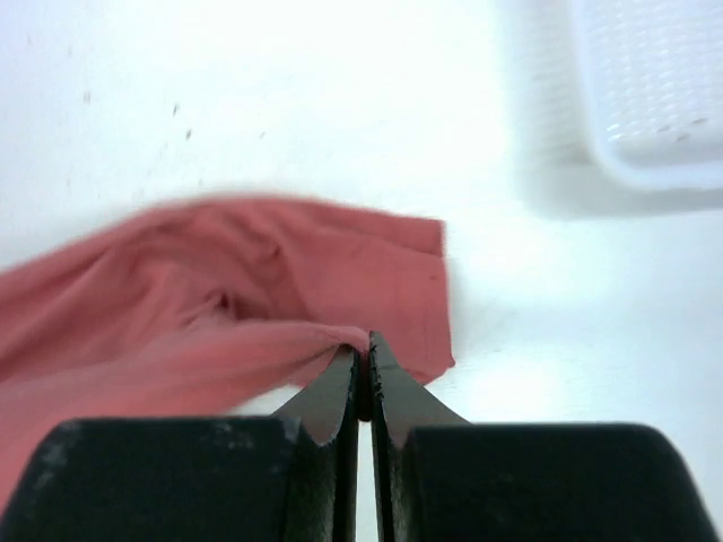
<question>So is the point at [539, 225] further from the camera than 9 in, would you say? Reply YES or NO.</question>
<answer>YES</answer>
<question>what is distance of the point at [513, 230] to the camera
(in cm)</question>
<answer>Roughly 39.7 cm</answer>
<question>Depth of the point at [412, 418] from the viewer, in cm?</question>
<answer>Roughly 8.1 cm</answer>
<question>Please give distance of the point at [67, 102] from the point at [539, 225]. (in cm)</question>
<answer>Roughly 46.7 cm</answer>
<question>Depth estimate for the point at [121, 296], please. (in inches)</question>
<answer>Roughly 14.5 in</answer>
